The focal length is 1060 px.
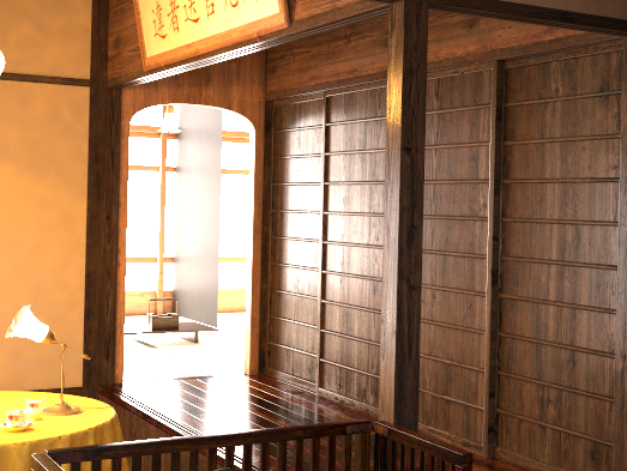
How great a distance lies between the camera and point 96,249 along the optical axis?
287 inches

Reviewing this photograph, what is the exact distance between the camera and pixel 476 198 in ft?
17.8

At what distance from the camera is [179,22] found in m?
5.84

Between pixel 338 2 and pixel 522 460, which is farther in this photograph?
pixel 522 460

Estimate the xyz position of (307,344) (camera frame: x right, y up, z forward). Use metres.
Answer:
(-0.04, -0.74, 7.29)

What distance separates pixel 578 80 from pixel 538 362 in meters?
1.35

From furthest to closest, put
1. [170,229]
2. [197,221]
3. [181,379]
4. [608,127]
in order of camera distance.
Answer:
[170,229] > [197,221] > [181,379] > [608,127]

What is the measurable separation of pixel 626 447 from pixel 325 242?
295 centimetres

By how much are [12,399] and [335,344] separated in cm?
214

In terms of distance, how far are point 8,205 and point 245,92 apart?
1.81 meters

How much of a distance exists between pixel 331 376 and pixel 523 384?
196 cm

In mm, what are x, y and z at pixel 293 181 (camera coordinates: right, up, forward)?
(-140, 380, 7516)

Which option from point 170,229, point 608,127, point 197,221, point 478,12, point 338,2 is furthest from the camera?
point 170,229

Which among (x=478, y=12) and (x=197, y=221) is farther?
(x=197, y=221)

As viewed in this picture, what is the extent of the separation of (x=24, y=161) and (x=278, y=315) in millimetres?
2034

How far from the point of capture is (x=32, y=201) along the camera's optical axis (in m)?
7.11

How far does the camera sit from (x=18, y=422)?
185 inches

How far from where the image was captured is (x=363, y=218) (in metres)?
6.50

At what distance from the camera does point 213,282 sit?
428 inches

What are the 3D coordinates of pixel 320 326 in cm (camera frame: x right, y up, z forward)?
(5, -59, 697)

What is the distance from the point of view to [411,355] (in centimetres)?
386

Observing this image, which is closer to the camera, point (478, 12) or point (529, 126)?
point (478, 12)

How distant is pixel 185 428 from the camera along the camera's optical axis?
19.8 feet
